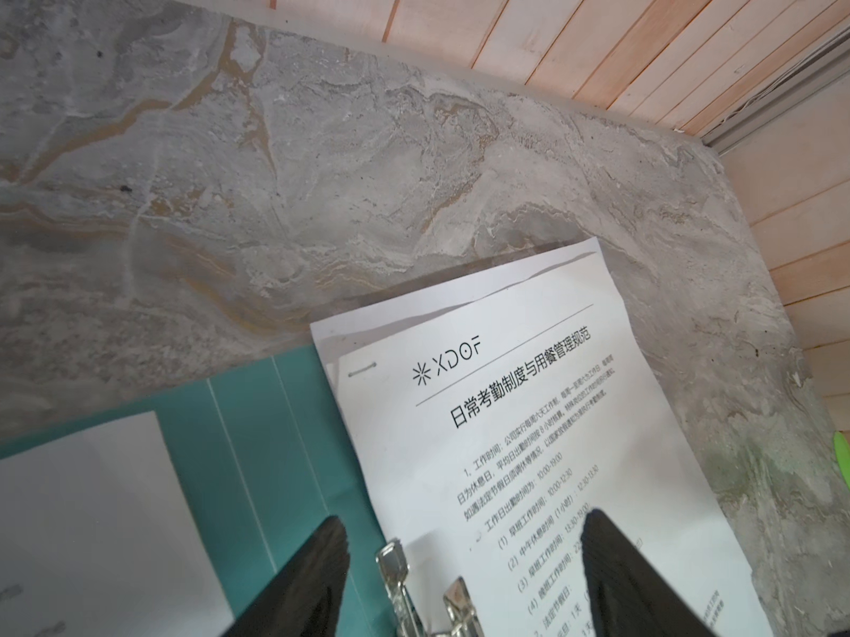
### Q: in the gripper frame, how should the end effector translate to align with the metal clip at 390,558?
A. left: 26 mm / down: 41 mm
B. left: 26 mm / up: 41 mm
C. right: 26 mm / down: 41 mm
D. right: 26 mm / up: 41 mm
A

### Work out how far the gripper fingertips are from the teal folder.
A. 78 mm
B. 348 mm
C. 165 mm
A

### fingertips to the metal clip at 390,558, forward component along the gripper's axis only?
20 mm

